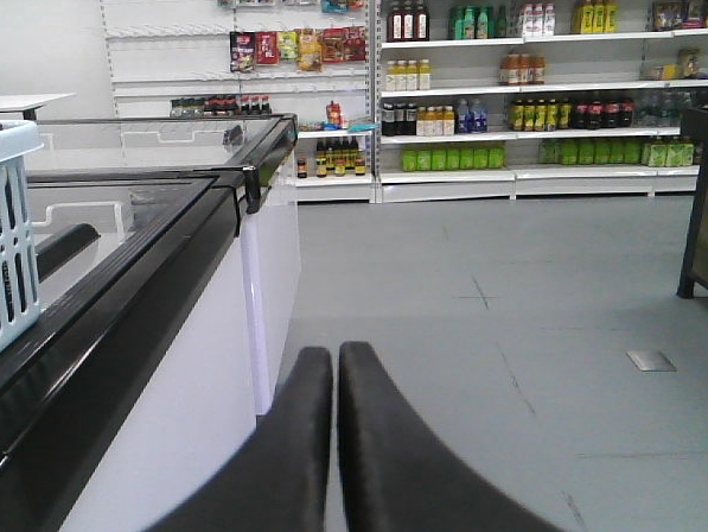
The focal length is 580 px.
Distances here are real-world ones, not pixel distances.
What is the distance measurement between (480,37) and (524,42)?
0.890ft

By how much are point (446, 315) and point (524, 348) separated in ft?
1.17

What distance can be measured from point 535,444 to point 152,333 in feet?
4.44

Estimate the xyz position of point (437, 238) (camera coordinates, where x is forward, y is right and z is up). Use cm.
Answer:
(324.6, 45.7, 15.4)

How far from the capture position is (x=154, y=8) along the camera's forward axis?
3.85 meters

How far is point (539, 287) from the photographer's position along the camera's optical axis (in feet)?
8.46

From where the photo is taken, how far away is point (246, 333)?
3.373ft

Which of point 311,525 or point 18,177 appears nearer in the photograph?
point 311,525

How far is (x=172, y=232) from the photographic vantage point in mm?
665

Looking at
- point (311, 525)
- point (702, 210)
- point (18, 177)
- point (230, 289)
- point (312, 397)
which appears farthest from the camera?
point (702, 210)

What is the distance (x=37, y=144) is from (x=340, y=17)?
3.85 metres

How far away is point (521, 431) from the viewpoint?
167.2 centimetres

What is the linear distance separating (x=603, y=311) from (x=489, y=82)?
221.8cm

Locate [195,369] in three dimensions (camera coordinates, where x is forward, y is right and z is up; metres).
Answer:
(0.701, -0.190, -0.124)

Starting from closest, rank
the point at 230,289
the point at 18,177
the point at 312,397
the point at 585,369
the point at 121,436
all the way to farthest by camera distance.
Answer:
1. the point at 312,397
2. the point at 18,177
3. the point at 121,436
4. the point at 230,289
5. the point at 585,369

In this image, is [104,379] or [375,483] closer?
[375,483]

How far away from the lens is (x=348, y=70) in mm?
4006

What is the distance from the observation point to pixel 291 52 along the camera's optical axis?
155.31 inches

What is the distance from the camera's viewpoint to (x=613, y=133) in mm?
3884

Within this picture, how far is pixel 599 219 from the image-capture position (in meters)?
3.51

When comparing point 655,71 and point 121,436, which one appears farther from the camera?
point 655,71

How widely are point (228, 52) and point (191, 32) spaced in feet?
0.90

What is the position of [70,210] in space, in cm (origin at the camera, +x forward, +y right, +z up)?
(89.9, -44.1, 8.6)
